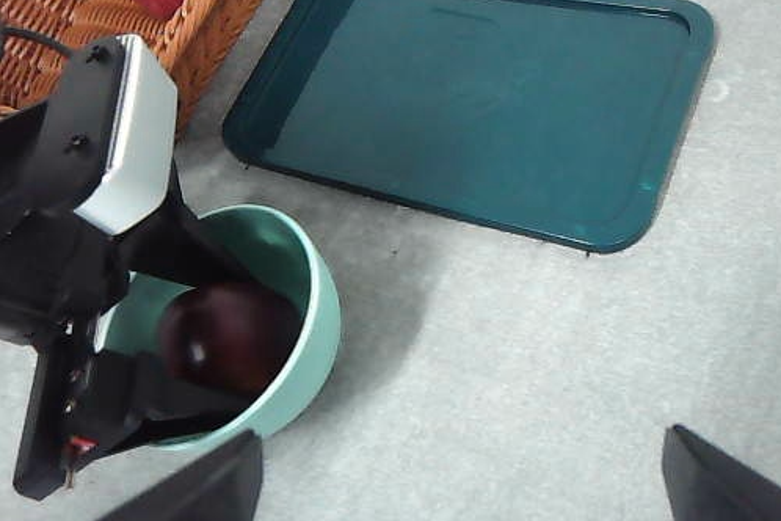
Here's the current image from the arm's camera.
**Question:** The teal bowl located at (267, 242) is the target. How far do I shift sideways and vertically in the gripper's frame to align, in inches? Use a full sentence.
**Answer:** It's 3.7 inches to the left and 1.4 inches down in the gripper's frame.

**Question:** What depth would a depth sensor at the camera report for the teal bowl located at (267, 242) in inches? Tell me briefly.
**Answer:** Around 13.4 inches.

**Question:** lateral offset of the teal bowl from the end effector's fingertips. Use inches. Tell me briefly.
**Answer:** Maybe 3.7 inches to the left.

